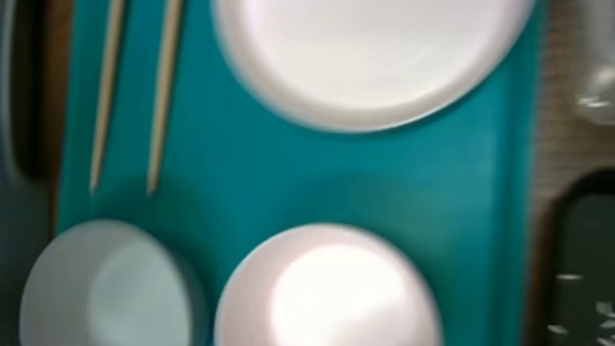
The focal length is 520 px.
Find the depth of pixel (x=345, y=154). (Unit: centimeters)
about 31.9 centimeters
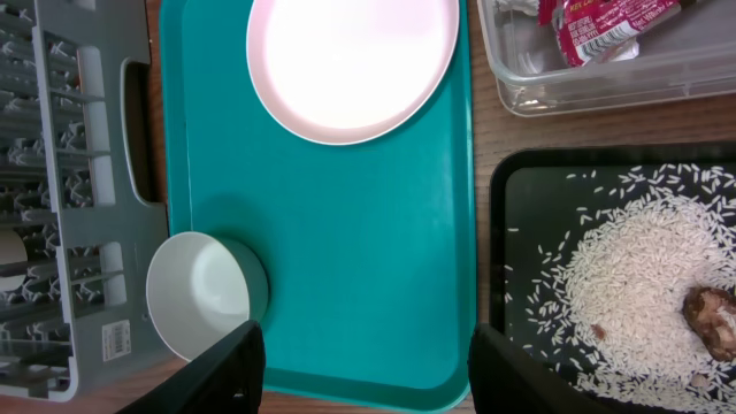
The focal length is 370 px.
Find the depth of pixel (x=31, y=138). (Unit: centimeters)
about 45.3 centimeters
